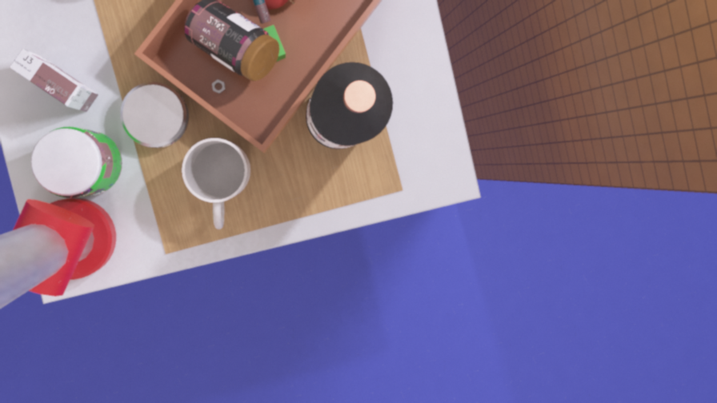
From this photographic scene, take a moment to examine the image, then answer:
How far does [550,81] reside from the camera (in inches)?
41.37

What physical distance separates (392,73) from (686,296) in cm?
124.1

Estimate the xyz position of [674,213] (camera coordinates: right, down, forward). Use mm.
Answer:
(793, 29, 1921)

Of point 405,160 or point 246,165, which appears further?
point 405,160

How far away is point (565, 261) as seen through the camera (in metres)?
1.899

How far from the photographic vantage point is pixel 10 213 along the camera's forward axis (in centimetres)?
176.5

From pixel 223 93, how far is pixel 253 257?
2.745 ft

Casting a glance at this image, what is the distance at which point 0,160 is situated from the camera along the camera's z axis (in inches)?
69.21

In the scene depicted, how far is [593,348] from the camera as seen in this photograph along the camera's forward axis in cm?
191.6

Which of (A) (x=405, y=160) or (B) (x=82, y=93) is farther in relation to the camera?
(A) (x=405, y=160)

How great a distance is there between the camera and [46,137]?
908 mm

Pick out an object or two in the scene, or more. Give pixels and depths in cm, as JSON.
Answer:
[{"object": "bottle", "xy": [349, 105], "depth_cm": 74.8}, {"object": "can", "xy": [154, 115], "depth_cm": 100.0}, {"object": "mug", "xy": [216, 173], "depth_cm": 104.1}, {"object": "jar", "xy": [231, 39], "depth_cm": 93.4}]

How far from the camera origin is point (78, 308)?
178.9cm

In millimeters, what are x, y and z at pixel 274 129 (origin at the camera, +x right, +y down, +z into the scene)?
(-106, -91, 976)

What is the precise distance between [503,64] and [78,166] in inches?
26.58

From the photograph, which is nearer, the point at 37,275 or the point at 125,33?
the point at 37,275

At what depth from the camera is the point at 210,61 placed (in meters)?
1.035

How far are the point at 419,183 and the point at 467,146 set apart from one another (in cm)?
8.6
